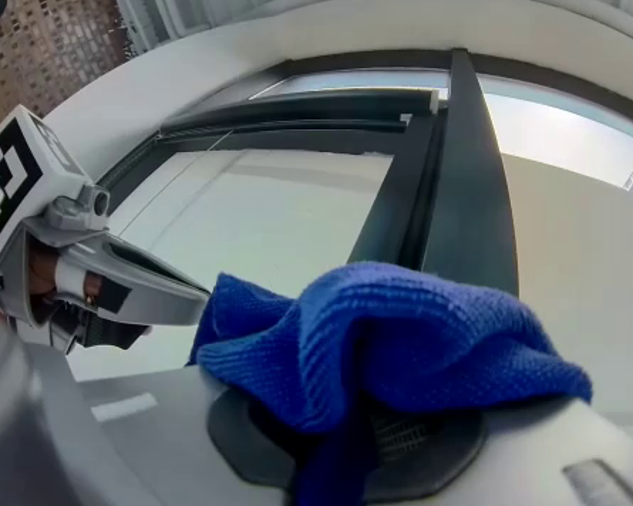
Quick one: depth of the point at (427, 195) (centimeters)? Roughly 15.1 centimeters.
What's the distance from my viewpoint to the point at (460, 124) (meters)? Roughly 0.186 meters.
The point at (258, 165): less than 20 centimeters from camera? No.
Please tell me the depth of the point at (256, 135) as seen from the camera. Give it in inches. Roughly 16.5 inches.
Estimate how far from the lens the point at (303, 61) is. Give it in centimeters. Roughly 96.8 centimeters.
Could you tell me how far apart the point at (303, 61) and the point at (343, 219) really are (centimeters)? Roughly 123.8 centimeters.
